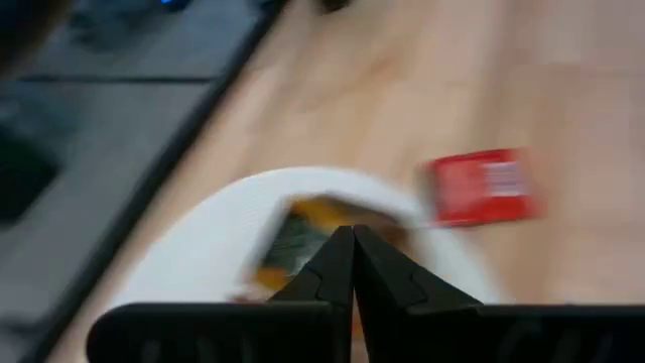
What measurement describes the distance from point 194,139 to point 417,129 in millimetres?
282

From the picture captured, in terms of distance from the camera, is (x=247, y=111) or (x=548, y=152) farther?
(x=247, y=111)

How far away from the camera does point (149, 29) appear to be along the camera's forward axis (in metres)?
2.965

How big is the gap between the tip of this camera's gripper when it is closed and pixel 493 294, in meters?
0.159

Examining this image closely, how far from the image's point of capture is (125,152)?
2.018 m

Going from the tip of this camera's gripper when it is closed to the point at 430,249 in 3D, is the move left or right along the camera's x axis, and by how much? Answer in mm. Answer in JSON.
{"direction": "right", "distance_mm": 71}

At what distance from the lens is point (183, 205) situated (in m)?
0.375

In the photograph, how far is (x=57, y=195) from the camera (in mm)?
2027

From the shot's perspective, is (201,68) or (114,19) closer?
(201,68)

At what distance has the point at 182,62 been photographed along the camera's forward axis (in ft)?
7.869

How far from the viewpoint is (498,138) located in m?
0.279

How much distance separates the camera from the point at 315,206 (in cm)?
22.3

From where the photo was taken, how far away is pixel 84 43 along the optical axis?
2860mm

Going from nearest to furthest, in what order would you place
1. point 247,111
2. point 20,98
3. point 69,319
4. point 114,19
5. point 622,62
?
point 622,62 < point 69,319 < point 247,111 < point 20,98 < point 114,19

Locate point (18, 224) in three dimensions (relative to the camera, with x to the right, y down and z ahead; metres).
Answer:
(-1.902, 0.247, 2.006)

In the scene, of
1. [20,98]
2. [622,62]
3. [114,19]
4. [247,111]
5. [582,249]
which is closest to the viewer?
[582,249]

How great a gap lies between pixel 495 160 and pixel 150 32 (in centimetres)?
343.3

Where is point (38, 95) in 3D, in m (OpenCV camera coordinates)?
(-2.086, -0.651, 2.354)

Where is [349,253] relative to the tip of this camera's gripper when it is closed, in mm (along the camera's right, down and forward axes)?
(-4, -2, -27)

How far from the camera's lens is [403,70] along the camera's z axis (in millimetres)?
365

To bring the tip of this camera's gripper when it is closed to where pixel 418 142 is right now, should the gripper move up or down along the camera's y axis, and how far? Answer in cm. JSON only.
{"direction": "up", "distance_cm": 5.8}

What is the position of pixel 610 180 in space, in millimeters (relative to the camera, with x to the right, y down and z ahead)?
(204, -3, 230)

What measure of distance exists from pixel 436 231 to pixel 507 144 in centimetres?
9.9

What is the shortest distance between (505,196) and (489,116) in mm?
86

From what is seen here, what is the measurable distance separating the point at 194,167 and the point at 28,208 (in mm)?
2381

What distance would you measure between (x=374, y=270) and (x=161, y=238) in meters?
0.343

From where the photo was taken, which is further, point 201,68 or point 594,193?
point 201,68
